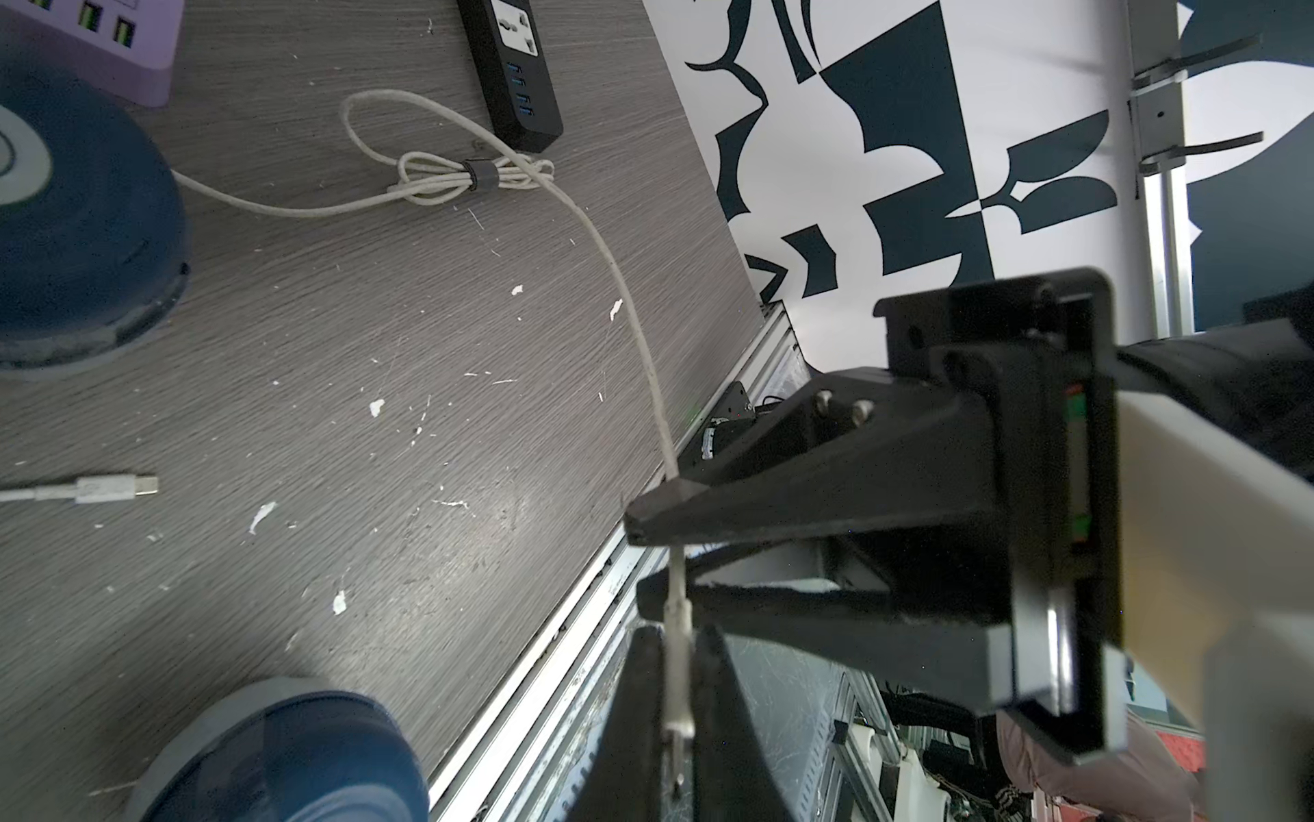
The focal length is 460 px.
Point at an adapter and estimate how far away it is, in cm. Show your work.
Pixel: (499, 27)
Edges: (479, 81), (545, 63)
Span in the image = sqrt((545 - 479)**2 + (81 - 63)**2) = 68 px
Real span ~ 5.6 cm
Distance from the camera = focal length * real span / span in the image = 460 * 5.6 / 68 = 37.9 cm
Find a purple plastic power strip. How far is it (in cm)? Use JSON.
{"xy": [139, 35], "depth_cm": 20.5}
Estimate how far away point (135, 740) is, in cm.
19.7
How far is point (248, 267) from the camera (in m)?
0.25
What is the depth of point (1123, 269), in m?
0.54
